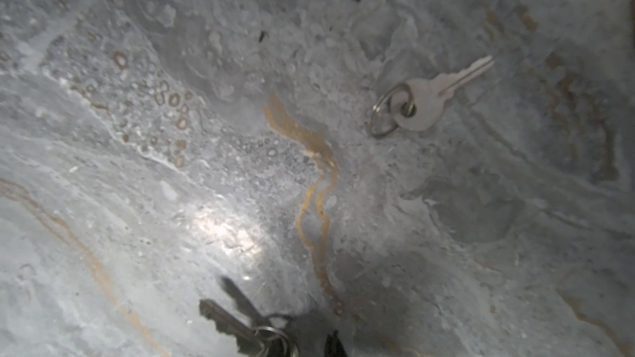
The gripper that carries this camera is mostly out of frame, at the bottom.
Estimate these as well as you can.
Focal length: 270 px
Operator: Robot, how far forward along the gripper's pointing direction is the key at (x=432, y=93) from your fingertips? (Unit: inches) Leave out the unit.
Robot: 1.0
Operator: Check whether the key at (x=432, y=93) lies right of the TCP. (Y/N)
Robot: Y
